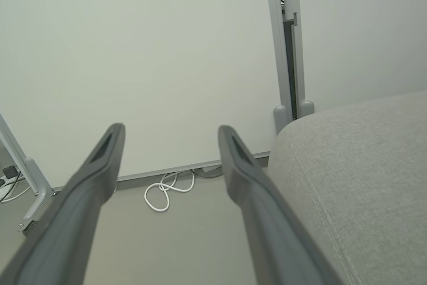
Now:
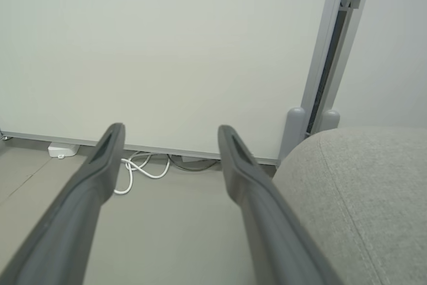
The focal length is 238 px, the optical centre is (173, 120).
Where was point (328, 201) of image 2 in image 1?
[291, 167]
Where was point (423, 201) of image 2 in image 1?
[336, 152]
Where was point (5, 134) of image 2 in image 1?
[54, 190]
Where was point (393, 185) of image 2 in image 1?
[322, 147]
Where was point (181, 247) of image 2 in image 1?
[221, 238]
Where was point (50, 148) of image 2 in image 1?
hidden
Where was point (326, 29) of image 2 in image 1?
[279, 45]
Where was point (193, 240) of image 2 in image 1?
[229, 230]
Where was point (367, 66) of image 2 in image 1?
[319, 61]
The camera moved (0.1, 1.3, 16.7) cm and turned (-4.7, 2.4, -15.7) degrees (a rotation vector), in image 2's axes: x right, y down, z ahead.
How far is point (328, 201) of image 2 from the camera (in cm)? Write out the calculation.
Match in image 1: (291, 167)
Lens distortion: small
Without the rotation = (291, 167) rotated by (4.7, -2.4, 15.7) degrees = (263, 174)
Disparity in x = 263 - 328 = -65 px
Pixels from centre = 263 - 173 = 90 px
Depth = (focal length · move right - pixels from centre · move ahead) / disparity = (238 · 0.1 - 90 · 16.7) / (-65) = (23.8 - 1503) / (-65) = -1479.2 / (-65) = 22.8 cm
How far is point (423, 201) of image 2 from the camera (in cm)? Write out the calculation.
Match in image 1: (336, 152)
Lens distortion: too large to triangulate
Depth ≈ 17.7 cm
